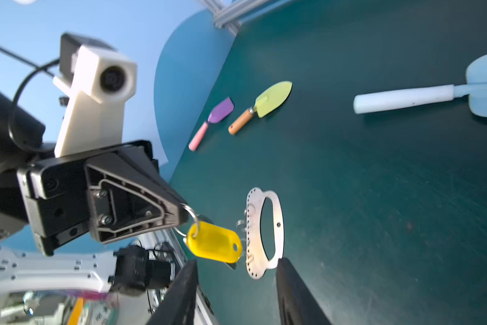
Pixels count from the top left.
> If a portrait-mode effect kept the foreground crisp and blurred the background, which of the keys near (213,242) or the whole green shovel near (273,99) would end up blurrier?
the whole green shovel
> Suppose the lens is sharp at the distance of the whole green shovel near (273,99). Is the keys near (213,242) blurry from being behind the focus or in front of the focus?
in front of the focus
